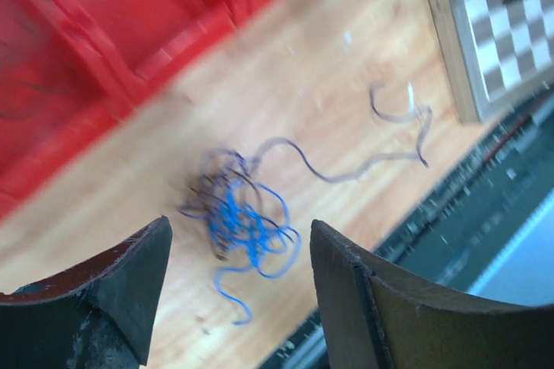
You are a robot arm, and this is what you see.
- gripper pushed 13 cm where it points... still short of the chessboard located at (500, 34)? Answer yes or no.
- Yes.
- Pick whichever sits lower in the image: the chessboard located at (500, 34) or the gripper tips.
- The gripper tips.
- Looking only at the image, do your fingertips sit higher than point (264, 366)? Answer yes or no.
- Yes.
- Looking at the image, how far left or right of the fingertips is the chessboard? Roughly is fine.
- 31 cm right.
